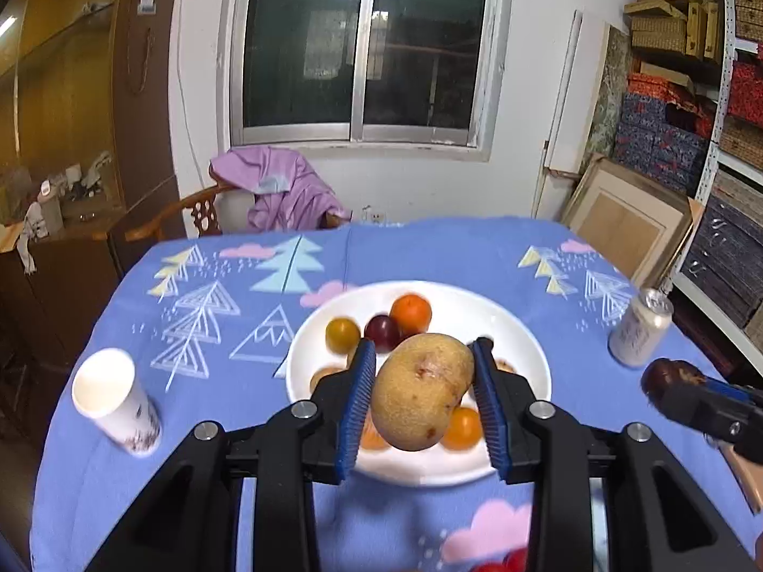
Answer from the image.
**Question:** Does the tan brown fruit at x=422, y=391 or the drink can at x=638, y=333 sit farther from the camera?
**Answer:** The drink can

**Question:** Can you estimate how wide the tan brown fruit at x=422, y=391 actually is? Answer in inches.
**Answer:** 1.1 inches

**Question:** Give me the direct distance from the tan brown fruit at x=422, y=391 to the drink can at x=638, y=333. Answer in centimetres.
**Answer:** 36.1 centimetres

